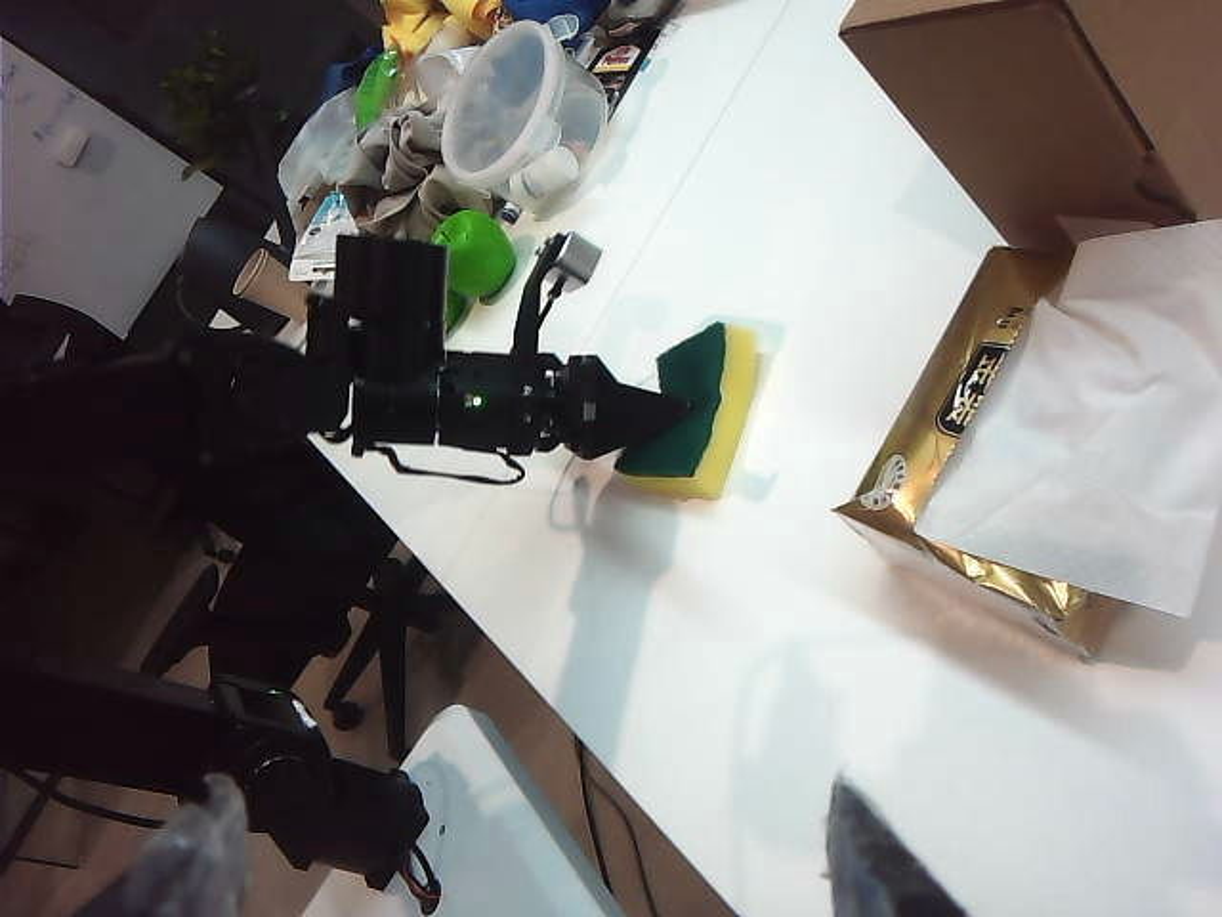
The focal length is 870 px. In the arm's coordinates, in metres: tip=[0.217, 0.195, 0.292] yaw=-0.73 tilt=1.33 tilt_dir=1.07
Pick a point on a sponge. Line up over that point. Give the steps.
Sponge: pixel (711, 409)
Spot straight below the gripper: below the image
Gap right in the image ≈ -0.147 m
Gap up in the image ≈ 0.314 m
Image right, in the arm's axes = (cos(yaw), sin(yaw)) = (cos(-0.73), sin(-0.73)) = (0.745, -0.667)
Image up, in the arm's axes = (-sin(yaw), cos(yaw)) = (0.667, 0.745)
Move = gap right × image right + gap up × image up = -0.147 × (0.745, -0.667) + 0.314 × (0.667, 0.745) = (0.100, 0.332) m
Goal = tip + move = (0.217, 0.195) + (0.100, 0.332) = (0.317, 0.527) m
Distance to move = √(0.100² + 0.332²) = 0.347 m
Lined up already (within 0.02 m)? 0.347 ≥ 0.02, so no
